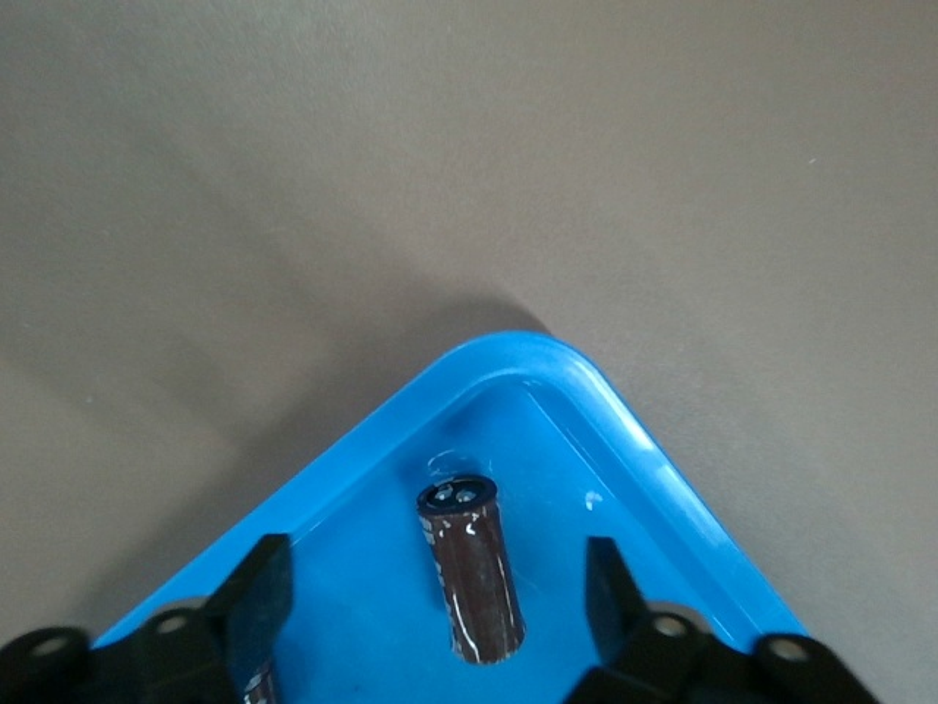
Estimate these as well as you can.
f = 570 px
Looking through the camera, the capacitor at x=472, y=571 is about 0.192 m away.
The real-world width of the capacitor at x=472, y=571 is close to 0.024 m.
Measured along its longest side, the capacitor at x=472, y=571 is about 0.065 m.
